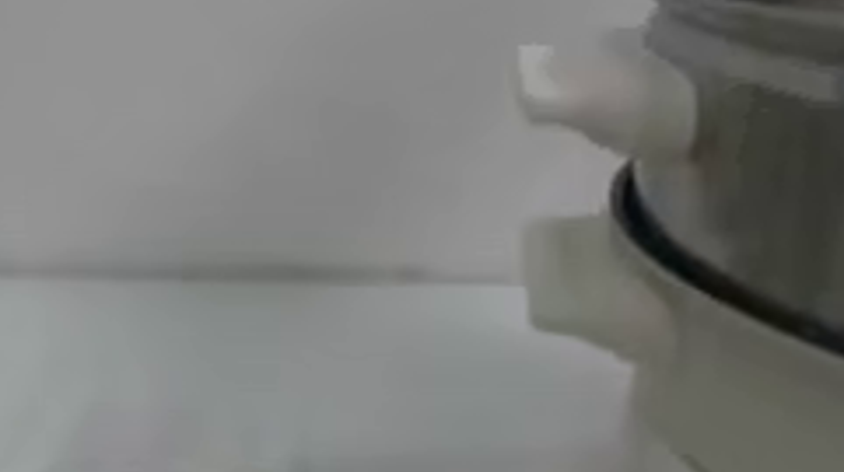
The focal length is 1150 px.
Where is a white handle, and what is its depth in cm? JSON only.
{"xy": [597, 85], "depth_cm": 30.5}
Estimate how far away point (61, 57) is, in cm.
64.6
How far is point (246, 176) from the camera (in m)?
0.672
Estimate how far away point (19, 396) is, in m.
0.542
